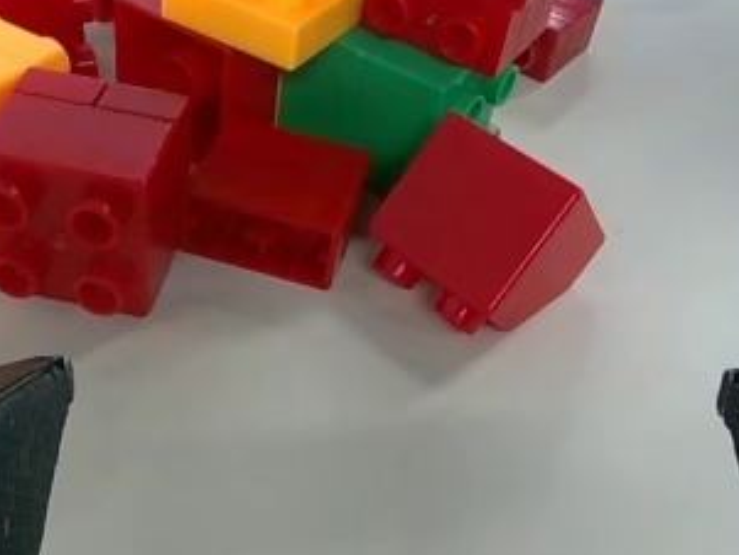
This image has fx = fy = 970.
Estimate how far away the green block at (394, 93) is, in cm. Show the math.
Real size ≈ 2.8 cm
Opposite edges: (372, 182), (407, 44)
Apparent size = sqrt((407 - 372)^2 + (182 - 44)^2) = 142 px
Depth = focal length * real size / apparent size = 970 * 2.8 / 142 = 19.1 cm
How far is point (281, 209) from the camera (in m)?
0.174
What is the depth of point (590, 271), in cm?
19.5
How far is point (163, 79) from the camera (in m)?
0.198
